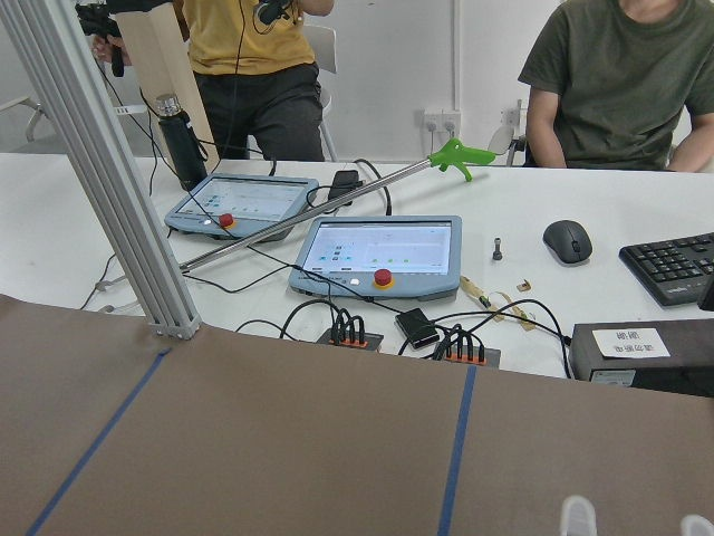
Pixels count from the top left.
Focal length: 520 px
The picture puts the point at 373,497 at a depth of 502 mm.
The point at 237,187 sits 1203 mm from the camera.
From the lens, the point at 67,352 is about 714 mm away.
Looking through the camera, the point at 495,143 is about 1539 mm away.
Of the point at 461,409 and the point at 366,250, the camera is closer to the point at 461,409.
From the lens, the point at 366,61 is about 2352 mm away.
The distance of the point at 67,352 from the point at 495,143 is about 1256 mm.
